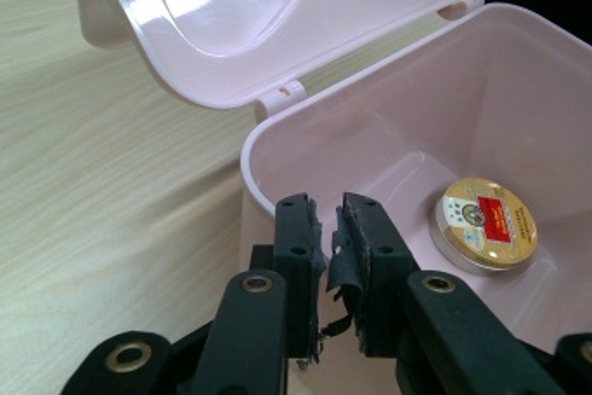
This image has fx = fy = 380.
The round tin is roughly 0.07 m across.
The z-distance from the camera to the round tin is 0.26 m.
